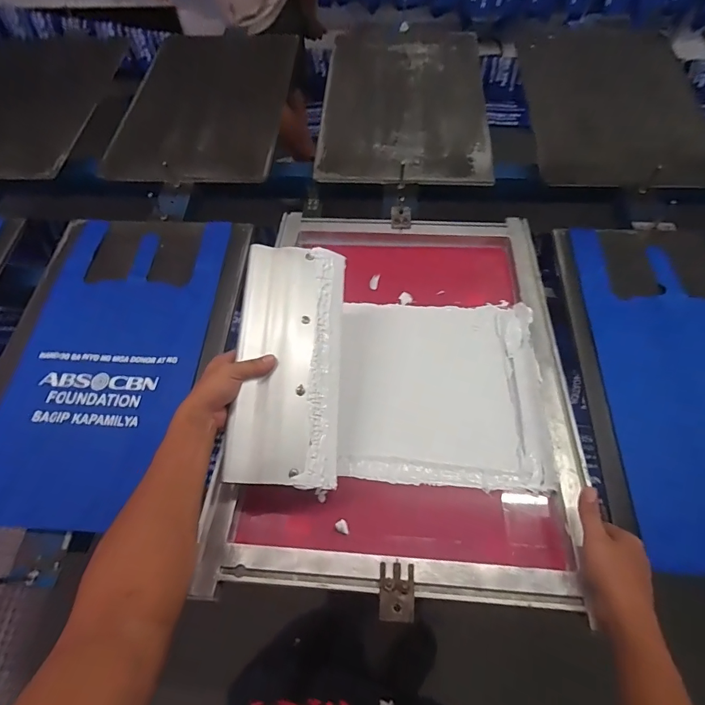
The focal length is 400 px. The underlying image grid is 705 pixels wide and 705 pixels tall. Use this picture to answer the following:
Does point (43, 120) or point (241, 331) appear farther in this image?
point (43, 120)

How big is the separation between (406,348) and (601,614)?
41.0 cm

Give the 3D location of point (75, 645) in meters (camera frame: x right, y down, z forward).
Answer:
(-0.199, 0.211, 0.291)

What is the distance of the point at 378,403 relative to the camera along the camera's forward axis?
0.622m

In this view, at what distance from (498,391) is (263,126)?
34.10 inches

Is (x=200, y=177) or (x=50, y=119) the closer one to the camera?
(x=200, y=177)

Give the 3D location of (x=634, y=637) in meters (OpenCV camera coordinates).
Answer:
(0.257, 0.260, 0.368)

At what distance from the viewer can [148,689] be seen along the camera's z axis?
0.977 feet

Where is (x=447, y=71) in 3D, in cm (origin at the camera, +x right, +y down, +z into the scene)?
(25.0, -73.6, 105.7)

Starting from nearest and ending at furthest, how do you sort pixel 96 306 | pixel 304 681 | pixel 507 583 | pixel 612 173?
pixel 507 583
pixel 304 681
pixel 96 306
pixel 612 173

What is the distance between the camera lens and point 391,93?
3.391ft

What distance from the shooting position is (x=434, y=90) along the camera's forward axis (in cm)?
102.8

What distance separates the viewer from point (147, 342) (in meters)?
0.742

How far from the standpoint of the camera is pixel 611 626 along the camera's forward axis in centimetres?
40.4

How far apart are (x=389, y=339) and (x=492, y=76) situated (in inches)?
88.63

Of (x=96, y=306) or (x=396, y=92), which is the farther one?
(x=396, y=92)

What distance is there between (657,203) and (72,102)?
143.8 cm

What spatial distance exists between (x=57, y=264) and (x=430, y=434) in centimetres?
81.2

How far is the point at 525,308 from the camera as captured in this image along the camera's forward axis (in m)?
0.668

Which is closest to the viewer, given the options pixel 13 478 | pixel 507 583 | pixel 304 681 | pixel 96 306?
pixel 507 583

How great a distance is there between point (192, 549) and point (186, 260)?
59.8 cm

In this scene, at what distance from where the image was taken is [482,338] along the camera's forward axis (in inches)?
26.30

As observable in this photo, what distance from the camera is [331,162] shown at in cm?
92.0
